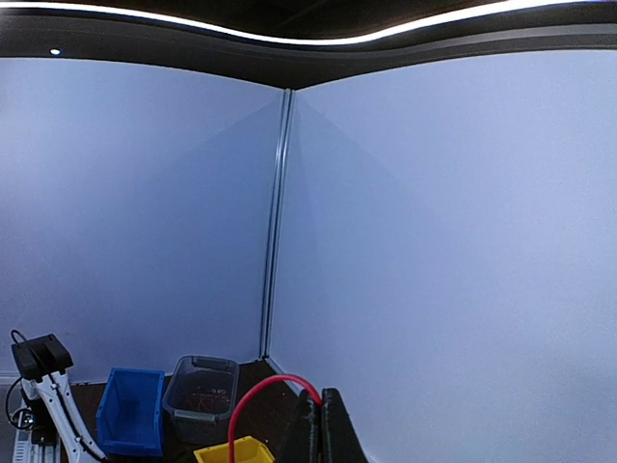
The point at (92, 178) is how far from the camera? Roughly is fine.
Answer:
74 centimetres
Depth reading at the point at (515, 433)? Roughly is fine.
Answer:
42 centimetres
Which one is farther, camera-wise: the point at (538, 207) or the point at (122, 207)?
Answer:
the point at (122, 207)
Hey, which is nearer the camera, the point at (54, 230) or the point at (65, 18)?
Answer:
the point at (54, 230)
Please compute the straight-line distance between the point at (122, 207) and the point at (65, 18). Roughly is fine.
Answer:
225 centimetres
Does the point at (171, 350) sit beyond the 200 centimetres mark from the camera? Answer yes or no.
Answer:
no
